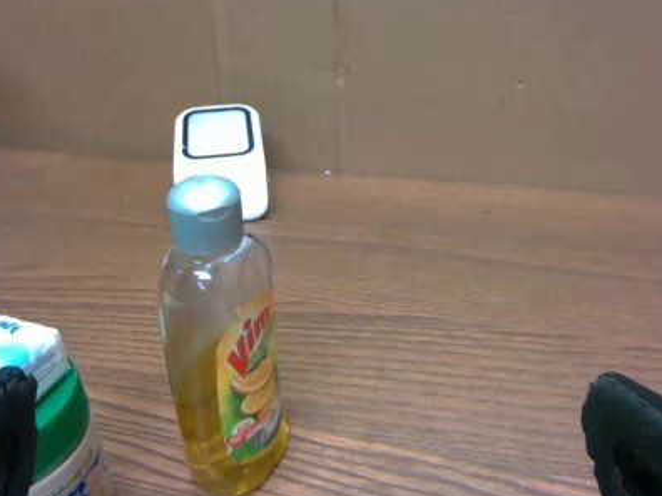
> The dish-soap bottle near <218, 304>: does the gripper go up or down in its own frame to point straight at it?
The gripper should go down.
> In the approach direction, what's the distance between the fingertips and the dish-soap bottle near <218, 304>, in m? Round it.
I'd say 0.12 metres.
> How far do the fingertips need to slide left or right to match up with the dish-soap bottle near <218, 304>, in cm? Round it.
Roughly 5 centimetres to the left.
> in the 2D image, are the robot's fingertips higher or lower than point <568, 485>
In the 2D image, the robot's fingertips appear higher than point <568, 485>.
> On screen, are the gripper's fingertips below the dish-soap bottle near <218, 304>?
Yes.
